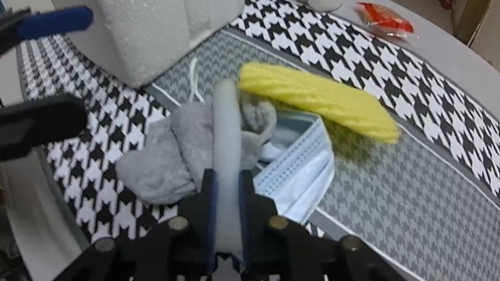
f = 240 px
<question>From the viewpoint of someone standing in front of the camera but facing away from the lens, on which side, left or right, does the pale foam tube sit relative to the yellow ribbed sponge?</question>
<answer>Left.</answer>
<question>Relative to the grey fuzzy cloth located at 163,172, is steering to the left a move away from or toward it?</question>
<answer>Toward.</answer>
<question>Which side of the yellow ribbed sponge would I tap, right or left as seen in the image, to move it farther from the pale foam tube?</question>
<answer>Left.</answer>
